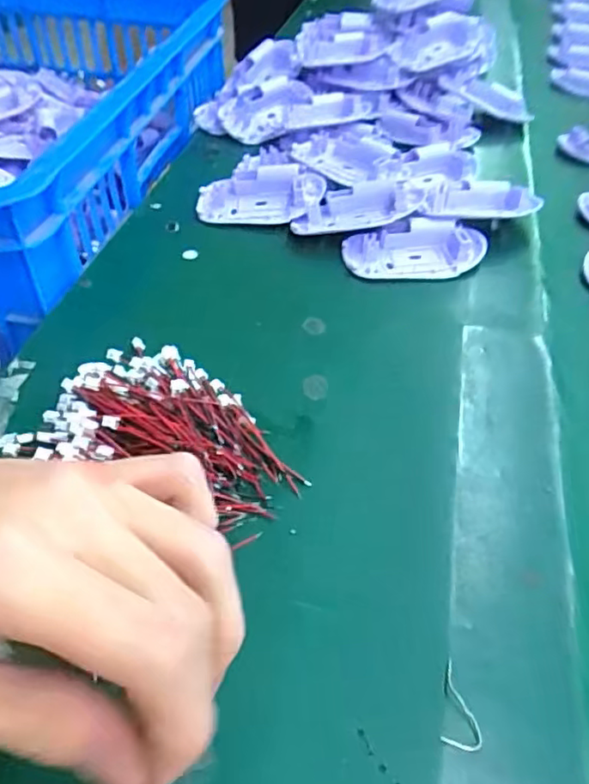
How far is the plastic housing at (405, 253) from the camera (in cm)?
40.8
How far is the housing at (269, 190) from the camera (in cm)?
45.5
